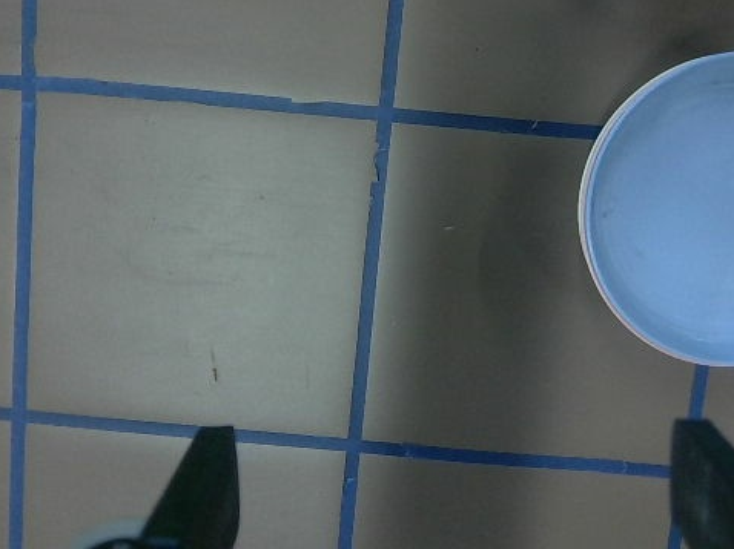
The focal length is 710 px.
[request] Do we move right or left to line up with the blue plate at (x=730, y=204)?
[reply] Right.
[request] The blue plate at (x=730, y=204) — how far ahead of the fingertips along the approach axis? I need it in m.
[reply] ~0.331 m.
